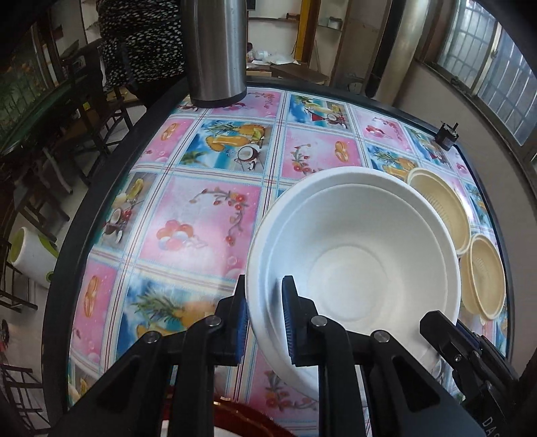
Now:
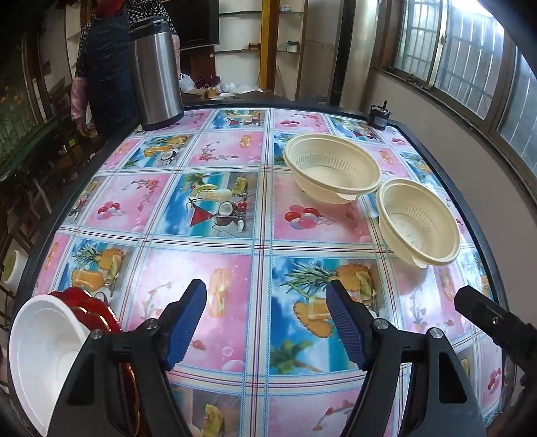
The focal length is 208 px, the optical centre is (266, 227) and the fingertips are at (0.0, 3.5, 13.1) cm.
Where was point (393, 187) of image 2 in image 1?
[473, 242]
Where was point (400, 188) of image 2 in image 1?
[476, 242]
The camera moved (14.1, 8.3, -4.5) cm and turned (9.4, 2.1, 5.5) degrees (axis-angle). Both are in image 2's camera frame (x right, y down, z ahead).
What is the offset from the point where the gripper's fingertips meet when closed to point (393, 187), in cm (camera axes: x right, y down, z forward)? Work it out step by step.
Match in image 1: (473, 242)
Lens distortion: too large to triangulate
Depth ~ 25.2 cm
Right of the camera ~ 18.1 cm
Down from the camera ~ -5.7 cm
From the fingertips = (right, down, depth) - fingertips = (18.1, -5.7, 25.2) - (0.0, 3.5, 13.1) = (18.1, -9.2, 12.1) cm
If I closed now, would that point be between the fingertips? no
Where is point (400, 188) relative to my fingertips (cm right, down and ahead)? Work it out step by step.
Match in image 1: (476, 242)
Lens distortion: too large to triangulate
Depth ~ 25.5 cm
Right of the camera ~ 19.8 cm
Down from the camera ~ -5.9 cm
From the fingertips = (right, down, depth) - fingertips = (19.8, -5.9, 25.5) - (0.0, 3.5, 13.1) = (19.8, -9.4, 12.4) cm
If I closed now, would that point be between the fingertips? no
